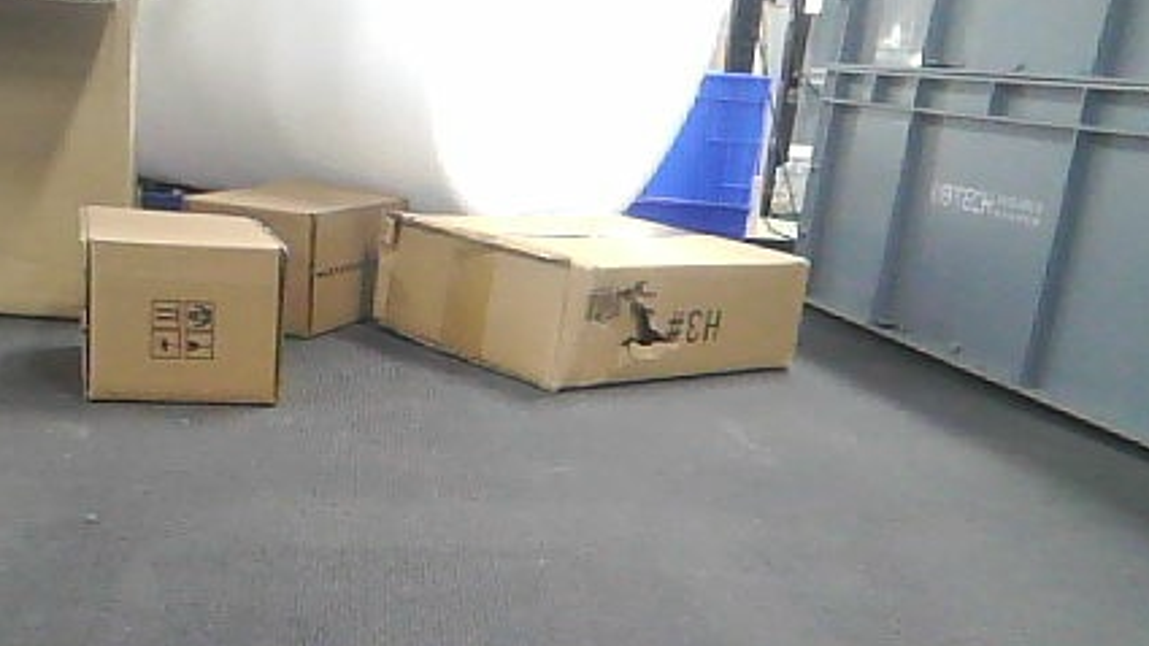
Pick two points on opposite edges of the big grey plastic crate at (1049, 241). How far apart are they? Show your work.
Real size ≈ 21.9 cm
Edges: (1042, 398), (1058, 82)
Size in pixels = √((1058 − 1042)² + (398 − 82)²) = 316 px
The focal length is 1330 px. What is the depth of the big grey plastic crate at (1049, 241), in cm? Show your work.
Depth = focal length × real size ÷ size in pixels = 1330 × 21.9 ÷ 316 = 92.2 cm
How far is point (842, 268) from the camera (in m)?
1.22
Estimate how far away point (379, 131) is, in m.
1.06
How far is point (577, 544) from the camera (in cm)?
62.6
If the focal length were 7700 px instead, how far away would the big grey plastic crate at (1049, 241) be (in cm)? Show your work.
Depth = focal length × real size ÷ size in pixels = 7700 × 21.9 ÷ 316 = 533.6 cm
